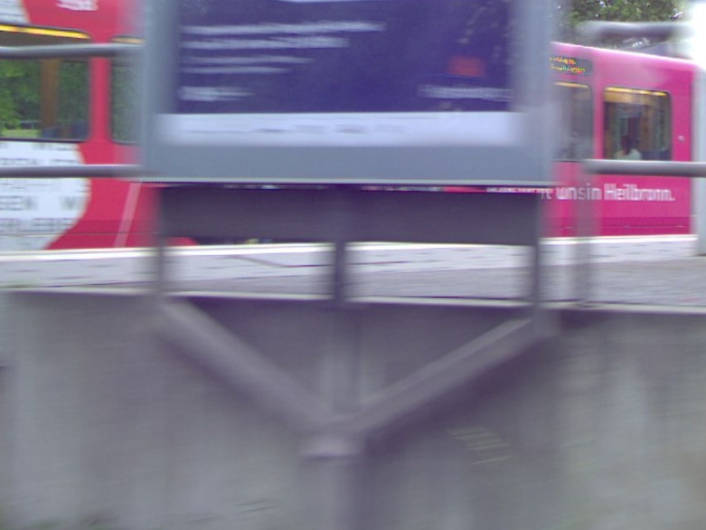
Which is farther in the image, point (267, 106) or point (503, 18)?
point (267, 106)

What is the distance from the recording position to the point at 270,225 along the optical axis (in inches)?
114

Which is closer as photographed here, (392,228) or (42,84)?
(392,228)

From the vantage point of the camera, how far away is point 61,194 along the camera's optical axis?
9149mm

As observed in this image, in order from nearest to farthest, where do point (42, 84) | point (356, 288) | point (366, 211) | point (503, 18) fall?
point (503, 18) < point (366, 211) < point (356, 288) < point (42, 84)

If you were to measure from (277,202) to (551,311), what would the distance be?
3.05 feet

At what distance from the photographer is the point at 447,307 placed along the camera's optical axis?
2.95 metres

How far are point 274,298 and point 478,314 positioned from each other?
2.34ft

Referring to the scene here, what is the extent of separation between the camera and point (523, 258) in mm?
2692

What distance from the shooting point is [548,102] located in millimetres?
2585

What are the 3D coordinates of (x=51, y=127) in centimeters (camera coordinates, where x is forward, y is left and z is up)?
(1051, 354, 157)

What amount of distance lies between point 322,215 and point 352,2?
65 cm

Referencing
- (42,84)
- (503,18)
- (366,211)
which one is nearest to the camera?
(503,18)

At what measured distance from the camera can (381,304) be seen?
300 cm

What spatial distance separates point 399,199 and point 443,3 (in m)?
0.60

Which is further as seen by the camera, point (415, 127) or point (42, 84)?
point (42, 84)

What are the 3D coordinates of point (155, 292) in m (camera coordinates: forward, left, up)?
(3.06, 0.66, -0.09)

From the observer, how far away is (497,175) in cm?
267

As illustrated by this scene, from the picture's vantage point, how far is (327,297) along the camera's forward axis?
2931 mm

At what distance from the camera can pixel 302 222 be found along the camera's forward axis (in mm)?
2861

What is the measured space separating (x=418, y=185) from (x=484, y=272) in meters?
0.56

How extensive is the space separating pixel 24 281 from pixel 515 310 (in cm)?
181

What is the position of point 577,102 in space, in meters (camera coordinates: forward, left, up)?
(2.64, -0.68, 0.47)
